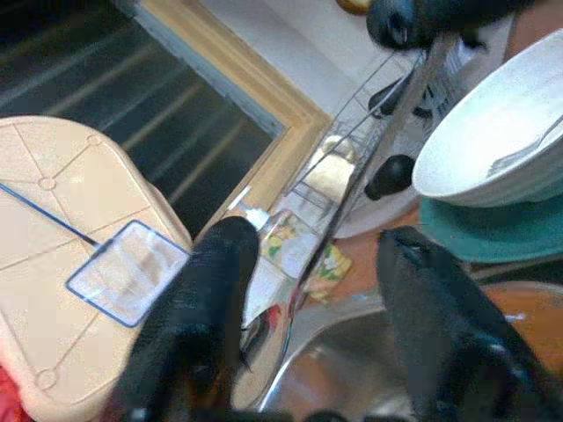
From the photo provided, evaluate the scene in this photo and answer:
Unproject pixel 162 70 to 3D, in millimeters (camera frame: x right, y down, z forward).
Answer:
(-269, -312, 766)

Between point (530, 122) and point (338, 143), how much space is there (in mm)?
297

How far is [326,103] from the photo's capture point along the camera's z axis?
2.724 feet

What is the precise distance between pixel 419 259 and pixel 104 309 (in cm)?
43.7

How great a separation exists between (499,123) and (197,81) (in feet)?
2.123

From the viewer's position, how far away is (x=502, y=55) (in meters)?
0.527

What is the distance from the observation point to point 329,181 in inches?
23.08

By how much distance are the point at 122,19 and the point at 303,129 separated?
468 millimetres

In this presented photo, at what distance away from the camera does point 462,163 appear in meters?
0.338

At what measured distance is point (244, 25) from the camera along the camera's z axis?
0.809m

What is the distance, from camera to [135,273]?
0.473 metres

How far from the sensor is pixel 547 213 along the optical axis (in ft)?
0.820

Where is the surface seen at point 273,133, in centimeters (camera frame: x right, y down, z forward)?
(-2.9, -18.7, 82.4)

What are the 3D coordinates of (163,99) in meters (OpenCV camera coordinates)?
(-0.258, -0.240, 0.742)

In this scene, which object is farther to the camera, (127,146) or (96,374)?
(127,146)

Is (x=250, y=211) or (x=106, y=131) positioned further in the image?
(x=106, y=131)

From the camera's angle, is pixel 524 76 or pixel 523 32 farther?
pixel 523 32

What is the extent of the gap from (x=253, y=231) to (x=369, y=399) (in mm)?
431

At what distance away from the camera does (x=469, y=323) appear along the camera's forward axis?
62mm

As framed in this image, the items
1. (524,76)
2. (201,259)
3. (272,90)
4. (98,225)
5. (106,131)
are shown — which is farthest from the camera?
(272,90)

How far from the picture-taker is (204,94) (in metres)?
0.787

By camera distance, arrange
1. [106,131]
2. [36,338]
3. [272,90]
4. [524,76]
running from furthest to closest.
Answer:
[272,90] → [106,131] → [36,338] → [524,76]
